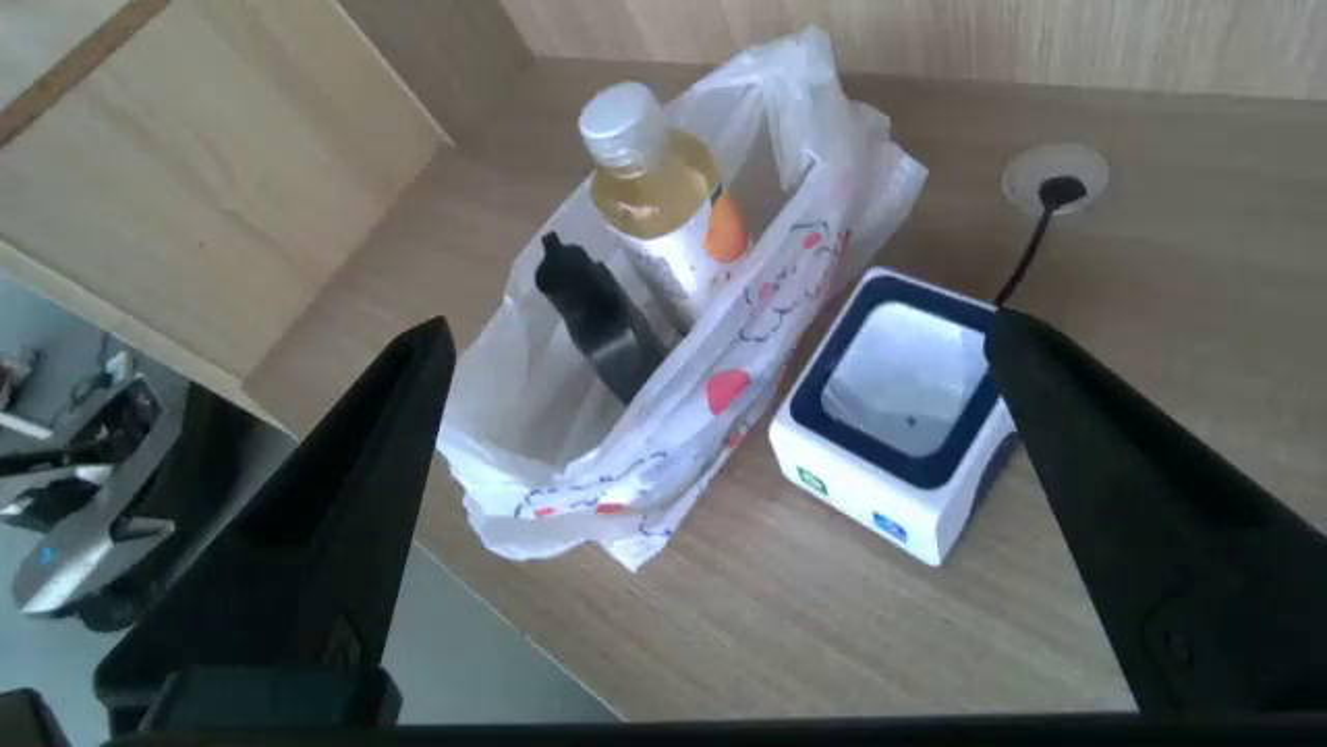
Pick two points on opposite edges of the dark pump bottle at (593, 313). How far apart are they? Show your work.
True size ≈ 3.7 cm
Edge pixels: (568, 332), (623, 292)
Size in pixels = √((623 − 568)² + (332 − 292)²) = 68 px
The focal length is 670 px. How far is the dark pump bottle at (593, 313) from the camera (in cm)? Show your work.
Distance = focal length × true size ÷ size in pixels = 670 × 3.7 ÷ 68 = 36.5 cm
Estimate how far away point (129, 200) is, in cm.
54.9
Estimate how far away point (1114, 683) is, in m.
0.28
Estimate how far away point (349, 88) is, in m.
0.64
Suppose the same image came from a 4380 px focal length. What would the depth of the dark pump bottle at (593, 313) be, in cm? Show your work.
Distance = focal length × true size ÷ size in pixels = 4380 × 3.7 ÷ 68 = 238.3 cm
